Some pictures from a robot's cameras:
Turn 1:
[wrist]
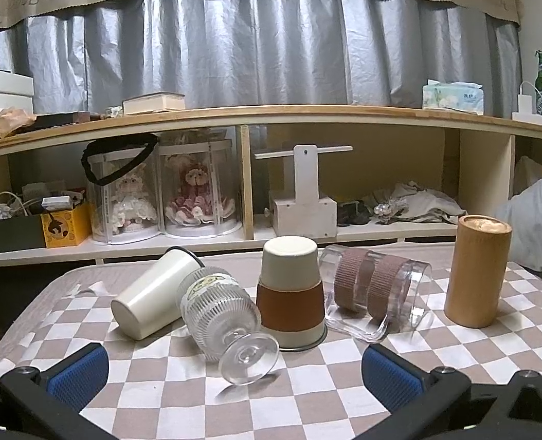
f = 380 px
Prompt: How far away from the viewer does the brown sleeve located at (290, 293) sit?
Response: 14.9 in.

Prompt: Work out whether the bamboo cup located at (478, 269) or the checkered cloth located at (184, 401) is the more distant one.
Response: The bamboo cup.

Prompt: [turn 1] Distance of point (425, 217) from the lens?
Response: 36.5 in.

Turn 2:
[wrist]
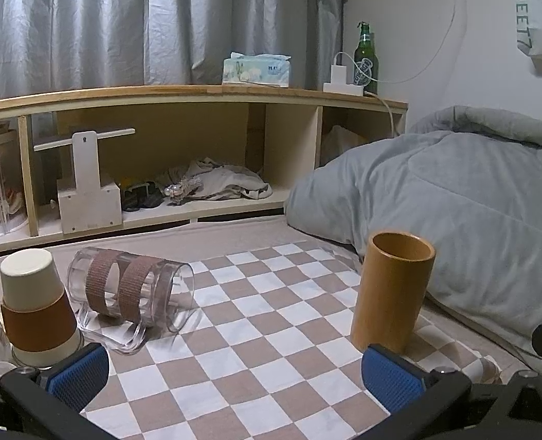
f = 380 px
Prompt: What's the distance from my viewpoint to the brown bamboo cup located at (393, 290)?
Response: 13.8 in.

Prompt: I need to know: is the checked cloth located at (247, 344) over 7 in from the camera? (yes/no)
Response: Yes.

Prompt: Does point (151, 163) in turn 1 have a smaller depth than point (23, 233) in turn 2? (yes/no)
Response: No.

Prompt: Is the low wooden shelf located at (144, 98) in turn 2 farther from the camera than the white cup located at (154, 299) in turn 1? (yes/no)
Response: Yes.

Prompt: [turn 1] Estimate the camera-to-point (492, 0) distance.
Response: 40.4 in.

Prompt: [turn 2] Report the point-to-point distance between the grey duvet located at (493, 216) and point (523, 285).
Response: 5.0 in.

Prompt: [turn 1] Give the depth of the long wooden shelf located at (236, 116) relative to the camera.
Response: 29.8 in.

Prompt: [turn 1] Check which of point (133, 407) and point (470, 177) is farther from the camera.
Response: Point (470, 177).

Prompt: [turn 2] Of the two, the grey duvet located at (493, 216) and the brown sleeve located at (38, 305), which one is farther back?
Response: The grey duvet.

